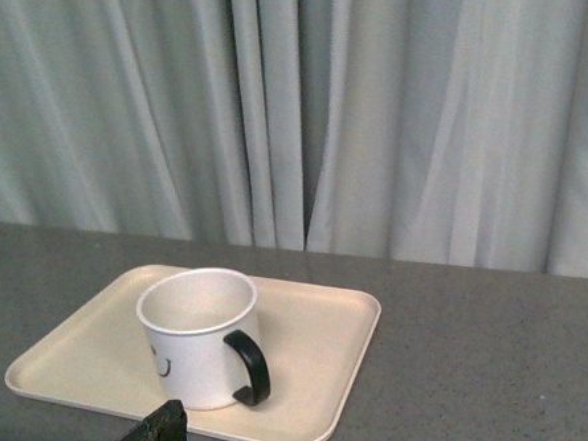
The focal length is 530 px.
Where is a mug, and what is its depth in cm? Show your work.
Pixel: (197, 317)
Edge pixels: (192, 271), (212, 408)
Size in pixels = √((212 - 192)² + (408 - 271)²) = 138 px
Real size ≈ 12.2 cm
Distance = focal length · real size / size in pixels = 530 · 12.2 / 138 = 46.9 cm
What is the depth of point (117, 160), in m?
0.705
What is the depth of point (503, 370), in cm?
48.8
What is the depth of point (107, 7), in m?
0.566
